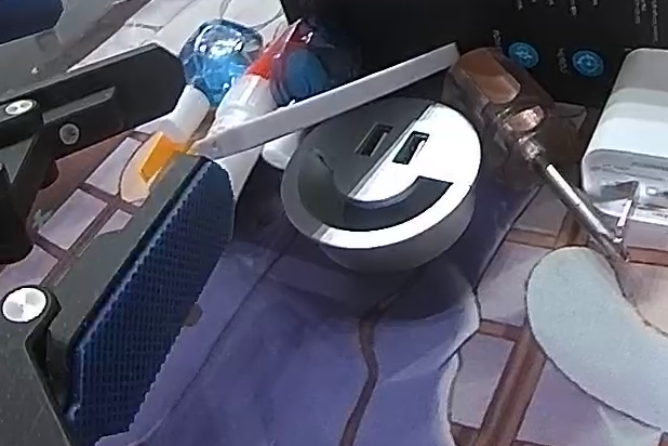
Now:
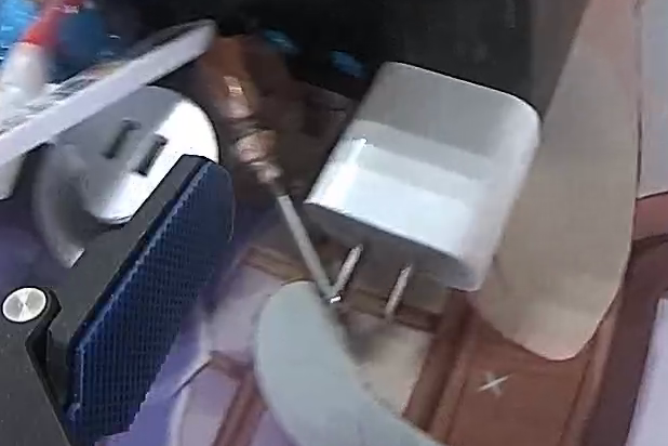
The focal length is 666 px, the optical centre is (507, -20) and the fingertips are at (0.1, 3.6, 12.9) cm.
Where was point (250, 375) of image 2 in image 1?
[525, 334]
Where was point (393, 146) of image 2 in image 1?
[656, 102]
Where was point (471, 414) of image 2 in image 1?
out of view
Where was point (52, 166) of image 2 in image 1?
[296, 170]
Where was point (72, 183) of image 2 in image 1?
[324, 180]
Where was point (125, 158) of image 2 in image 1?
[384, 152]
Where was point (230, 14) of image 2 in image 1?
[469, 34]
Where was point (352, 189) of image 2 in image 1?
[631, 134]
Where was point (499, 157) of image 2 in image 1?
out of view
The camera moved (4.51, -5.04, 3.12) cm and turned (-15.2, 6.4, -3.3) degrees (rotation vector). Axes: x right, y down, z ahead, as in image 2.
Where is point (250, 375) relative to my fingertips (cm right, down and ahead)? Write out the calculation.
Match in image 1: (525, 334)
Lens distortion: too large to triangulate
Estimated depth ≈ 13.0 cm
Right of the camera ≈ -6.1 cm
Down from the camera ≈ 9.4 cm
From the fingertips = (right, down, depth) − fingertips = (-6.1, 9.4, 13.0) − (0.1, 3.6, 12.9) = (-6.2, 5.8, 0.1) cm
Is that point where the fingertips would close? no
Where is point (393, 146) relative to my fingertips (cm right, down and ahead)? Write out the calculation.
Match in image 1: (656, 102)
Lens distortion: small
With the camera's turn undone = (656, 102) rotated by (15.2, -6.4, 3.3) degrees = (576, -71)
Disparity in y = -71 − 146 = -217 px
Pixels from centre = -71 − (-20) = -51 px
Depth = (focal length × move down − pixels from centre × move ahead) ÷ disparity = (666 × (-5.04) − (-51) × 3.12) ÷ (-217) = (-3356.64 − (-159.12)) ÷ (-217) = -3197.52 ÷ (-217) = 14.7 cm
Right of the camera ≈ -2.6 cm
Down from the camera ≈ 3.8 cm
From the fingertips = (right, down, depth) − fingertips = (-2.6, 3.8, 14.7) − (0.1, 3.6, 12.9) = (-2.7, 0.2, 1.8) cm
Is that point where the fingertips would close? no
